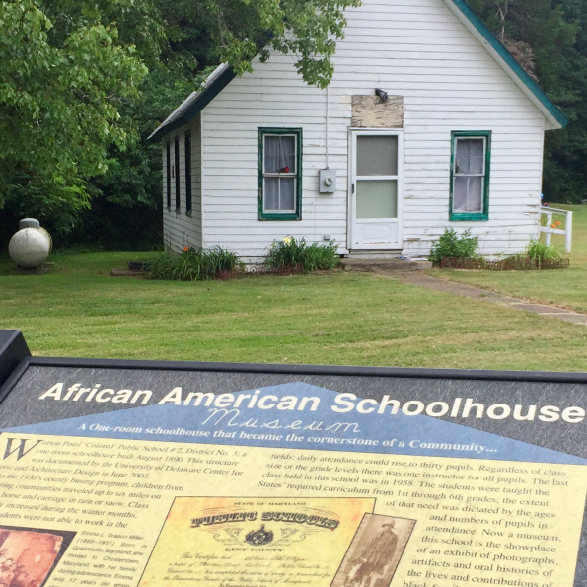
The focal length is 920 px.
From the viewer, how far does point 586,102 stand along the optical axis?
5659 centimetres

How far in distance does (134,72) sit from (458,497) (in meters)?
10.6

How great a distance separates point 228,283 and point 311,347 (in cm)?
670

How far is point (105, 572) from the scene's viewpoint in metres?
2.24

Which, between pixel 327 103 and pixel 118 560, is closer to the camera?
pixel 118 560

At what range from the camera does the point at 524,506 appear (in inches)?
86.5

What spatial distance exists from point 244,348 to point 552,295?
602 cm

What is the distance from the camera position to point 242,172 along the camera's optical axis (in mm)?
16824

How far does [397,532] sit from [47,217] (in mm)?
21989

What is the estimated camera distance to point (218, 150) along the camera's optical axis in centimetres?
1673

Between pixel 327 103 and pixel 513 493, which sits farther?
pixel 327 103

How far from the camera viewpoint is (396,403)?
2564 mm

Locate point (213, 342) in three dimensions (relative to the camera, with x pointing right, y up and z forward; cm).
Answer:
(-77, -47, 881)

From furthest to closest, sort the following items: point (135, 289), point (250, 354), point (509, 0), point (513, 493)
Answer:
point (509, 0) > point (135, 289) > point (250, 354) > point (513, 493)

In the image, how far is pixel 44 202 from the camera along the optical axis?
875 inches

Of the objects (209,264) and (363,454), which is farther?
(209,264)

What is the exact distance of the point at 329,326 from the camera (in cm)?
992

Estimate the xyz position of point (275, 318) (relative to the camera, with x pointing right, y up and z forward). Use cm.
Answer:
(-21, -29, 1066)

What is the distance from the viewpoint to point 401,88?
17.1 metres

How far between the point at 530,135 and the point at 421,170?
7.35 ft

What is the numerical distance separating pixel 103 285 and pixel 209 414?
12.7m

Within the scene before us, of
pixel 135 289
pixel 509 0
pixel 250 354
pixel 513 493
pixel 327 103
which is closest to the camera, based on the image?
pixel 513 493

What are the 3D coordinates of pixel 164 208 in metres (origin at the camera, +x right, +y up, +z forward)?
(-3.28, 2.15, 23.34)
